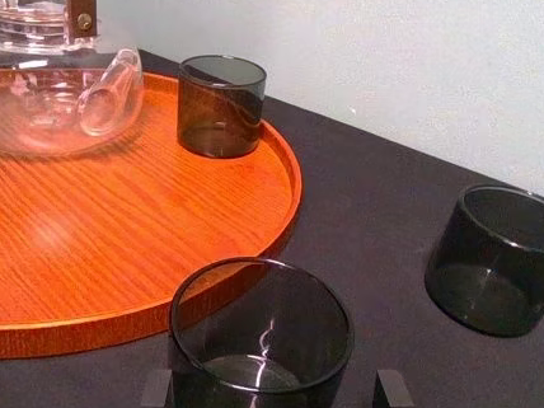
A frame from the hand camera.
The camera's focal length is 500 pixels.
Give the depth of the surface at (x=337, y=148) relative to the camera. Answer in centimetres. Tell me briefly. In this image, the depth of the surface at (x=337, y=148) is roughly 45.4 centimetres.
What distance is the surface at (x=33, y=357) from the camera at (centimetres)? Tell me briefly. The depth of the surface at (x=33, y=357) is 21.5 centimetres.
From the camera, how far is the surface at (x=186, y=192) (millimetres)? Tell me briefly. Along the camera's viewing axis, the surface at (x=186, y=192) is 345 millimetres out.
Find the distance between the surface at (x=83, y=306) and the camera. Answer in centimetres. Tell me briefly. The distance between the lens and the surface at (x=83, y=306) is 24.1 centimetres.
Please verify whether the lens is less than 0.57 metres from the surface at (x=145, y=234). Yes
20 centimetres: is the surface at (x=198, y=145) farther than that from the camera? Yes
